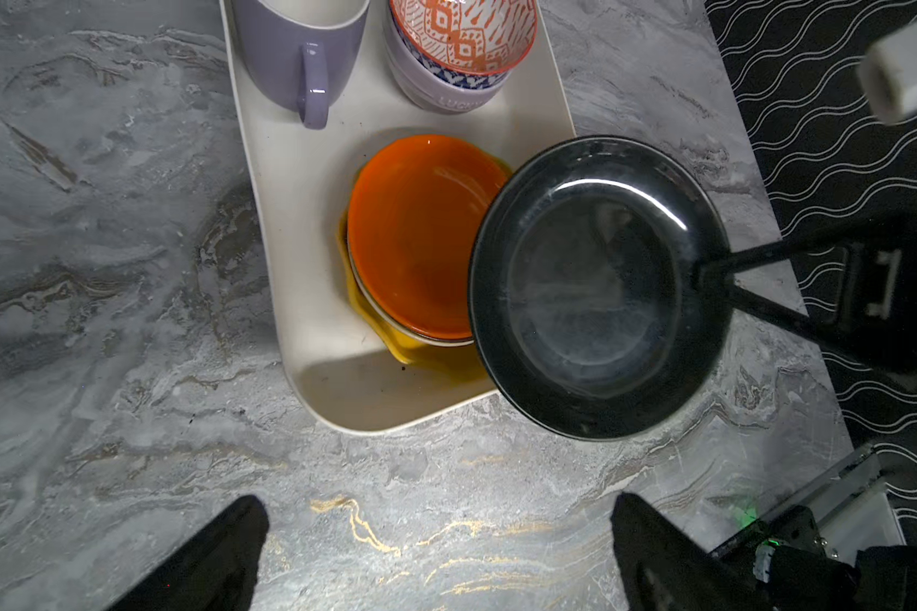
Query: Moving the lavender mug away from the photo's centre by pushing: which side is the pusher on, right or left?
Result: right
Query: If I rotate the picture 90 degrees clockwise, is the gripper above or below the lavender mug?
Result: below
